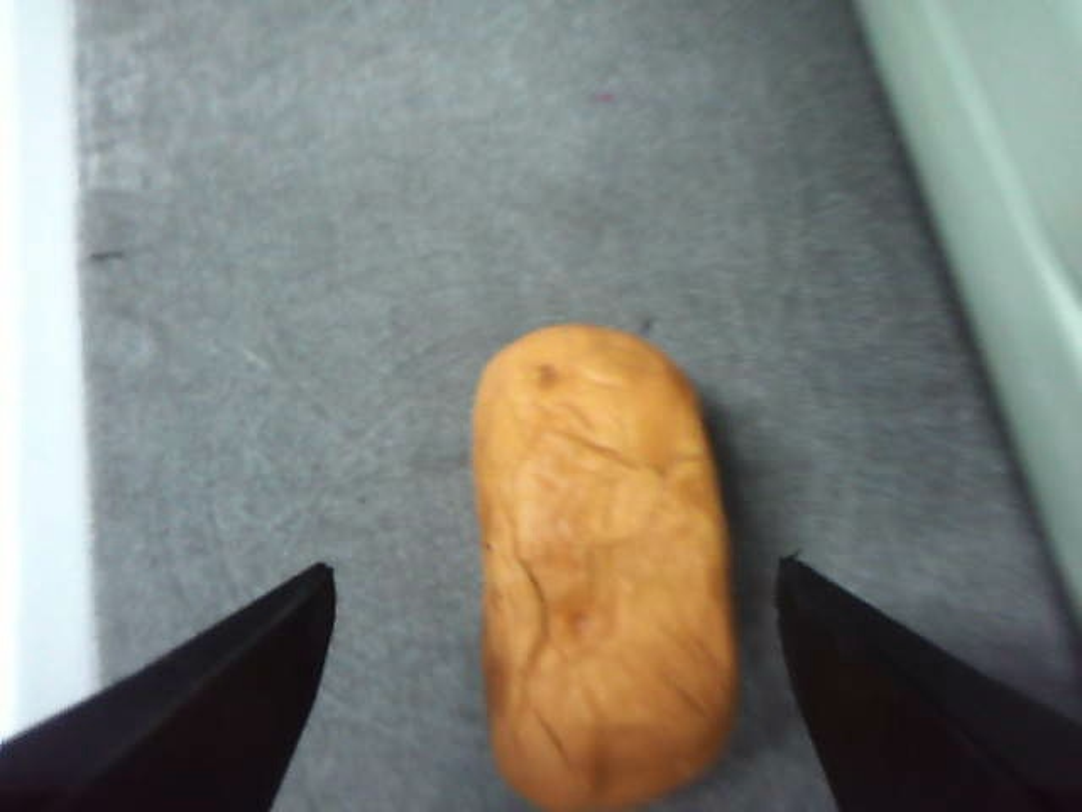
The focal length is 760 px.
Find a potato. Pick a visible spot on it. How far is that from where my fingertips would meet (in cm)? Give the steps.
Where the fingertips would meet: pixel (560, 586), depth ≈ 12.3 cm
Potato: pixel (611, 647), depth ≈ 13.2 cm
Ahead = object depth - fingertip depth = 13.2 - 12.3 = 0.9 cm
Right of the fingertips ≈ 0.9 cm
Down from the fingertips ≈ 1.3 cm
Total distance = sqrt(ahead^2 + right^2 + down^2) = sqrt(0.9^2 + 0.9^2 + 1.3^2) = 1.8 cm
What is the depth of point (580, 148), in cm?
21.0
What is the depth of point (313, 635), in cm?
11.3
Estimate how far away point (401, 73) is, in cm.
21.9
